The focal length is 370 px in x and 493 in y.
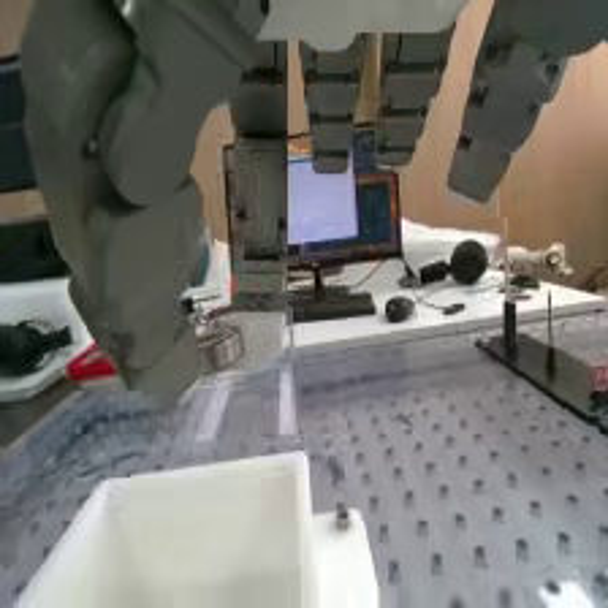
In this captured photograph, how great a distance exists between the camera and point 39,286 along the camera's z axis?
3.318 feet

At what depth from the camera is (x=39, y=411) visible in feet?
2.332

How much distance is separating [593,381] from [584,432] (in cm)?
7.6

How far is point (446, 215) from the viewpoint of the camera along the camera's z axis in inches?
104.71

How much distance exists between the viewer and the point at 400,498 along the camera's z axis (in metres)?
0.251

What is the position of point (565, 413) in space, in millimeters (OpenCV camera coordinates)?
(224, 73, 320)

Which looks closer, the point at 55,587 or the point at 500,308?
the point at 55,587

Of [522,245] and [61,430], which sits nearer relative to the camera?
[61,430]

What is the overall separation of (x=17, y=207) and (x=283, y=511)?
120.49 inches

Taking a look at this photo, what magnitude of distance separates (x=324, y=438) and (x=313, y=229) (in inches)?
34.08

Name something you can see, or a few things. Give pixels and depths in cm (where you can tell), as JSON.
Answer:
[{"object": "small peg", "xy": [340, 517], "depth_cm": 22.6}, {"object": "bearing", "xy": [218, 346]}, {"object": "white container", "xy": [210, 476], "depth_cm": 18.7}]

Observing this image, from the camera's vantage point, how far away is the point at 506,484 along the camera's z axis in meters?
0.250

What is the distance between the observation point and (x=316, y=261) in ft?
3.789

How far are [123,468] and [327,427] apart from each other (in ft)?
0.591

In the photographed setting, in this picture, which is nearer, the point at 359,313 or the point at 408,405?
the point at 408,405

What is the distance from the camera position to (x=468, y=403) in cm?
35.5

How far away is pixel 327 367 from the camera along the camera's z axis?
1.563ft

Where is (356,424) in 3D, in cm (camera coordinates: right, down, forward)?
(4.5, 8.4, 34.1)
